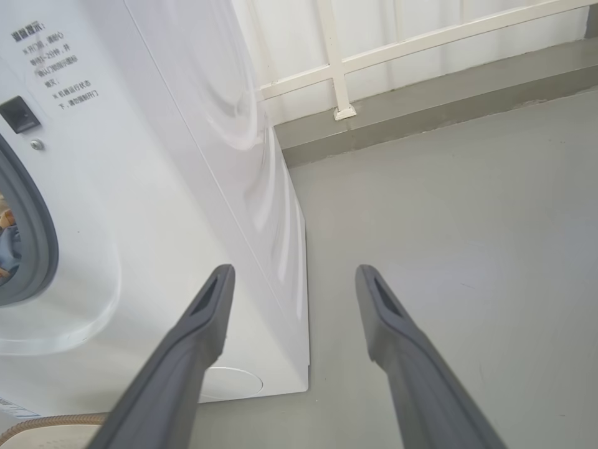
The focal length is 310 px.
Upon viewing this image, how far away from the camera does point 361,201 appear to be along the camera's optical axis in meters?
0.78

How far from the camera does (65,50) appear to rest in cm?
16.7

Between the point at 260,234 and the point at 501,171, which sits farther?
the point at 501,171

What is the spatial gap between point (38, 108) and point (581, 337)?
0.65m

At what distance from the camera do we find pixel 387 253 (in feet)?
2.07

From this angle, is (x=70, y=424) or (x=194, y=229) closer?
(x=194, y=229)

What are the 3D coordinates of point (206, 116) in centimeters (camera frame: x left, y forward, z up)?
(9.0, 29.0, 10.5)

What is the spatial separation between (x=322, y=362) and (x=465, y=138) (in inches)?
27.79

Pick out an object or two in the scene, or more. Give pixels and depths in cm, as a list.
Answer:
- washing machine (167, 186): 22.5 cm

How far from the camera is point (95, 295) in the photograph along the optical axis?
1.075 feet

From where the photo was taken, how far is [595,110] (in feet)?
2.52

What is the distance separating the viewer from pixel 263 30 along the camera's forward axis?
2.921 ft

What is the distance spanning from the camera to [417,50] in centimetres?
92.6

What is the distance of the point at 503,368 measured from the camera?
0.41m

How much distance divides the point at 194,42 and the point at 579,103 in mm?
1002

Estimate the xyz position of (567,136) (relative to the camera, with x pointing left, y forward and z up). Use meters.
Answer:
(-0.640, 0.731, 0.209)

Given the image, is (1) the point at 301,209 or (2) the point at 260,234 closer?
(2) the point at 260,234

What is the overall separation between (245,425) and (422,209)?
21.48 inches
